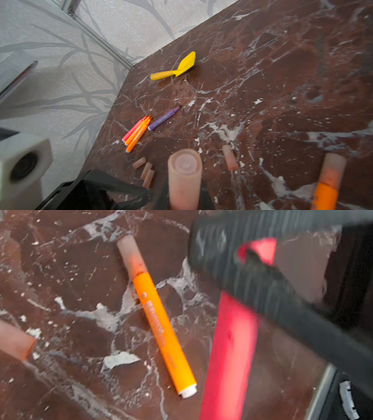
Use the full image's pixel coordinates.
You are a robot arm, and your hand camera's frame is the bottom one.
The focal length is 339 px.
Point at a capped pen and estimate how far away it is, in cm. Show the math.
Position in the image: (161, 333)
Edge pixels: (123, 237), (190, 395)
Span in the image = sqrt((190 - 123)^2 + (395 - 237)^2) = 172 px
True span ≈ 13.5 cm
Depth = focal length * true span / span in the image = 339 * 13.5 / 172 = 26.6 cm
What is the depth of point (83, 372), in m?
0.23
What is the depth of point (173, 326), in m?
0.29
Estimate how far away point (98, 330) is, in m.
0.25
